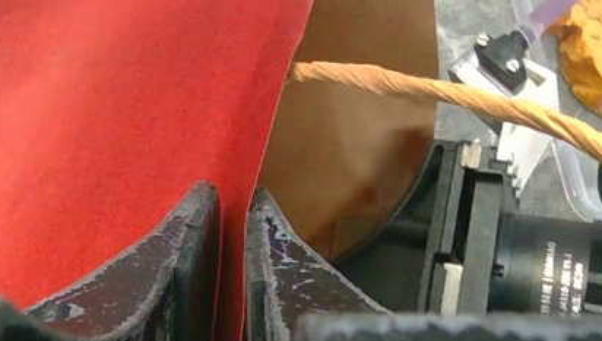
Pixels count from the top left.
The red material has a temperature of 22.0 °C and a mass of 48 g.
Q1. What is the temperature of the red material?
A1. The red material's temperature is 22.0 °C.

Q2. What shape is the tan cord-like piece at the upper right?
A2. It is long, thin and twisted like a rope.

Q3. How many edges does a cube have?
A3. A cube has 12 edges.

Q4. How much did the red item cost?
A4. The photo can't tell.

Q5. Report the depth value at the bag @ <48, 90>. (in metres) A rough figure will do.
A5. 0.19 meters

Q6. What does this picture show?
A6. A close-up of dark, worn gripper fingers at the edge of a red sheet-like material, with a brown surface, a twisted tan cord and black equipment beside it.

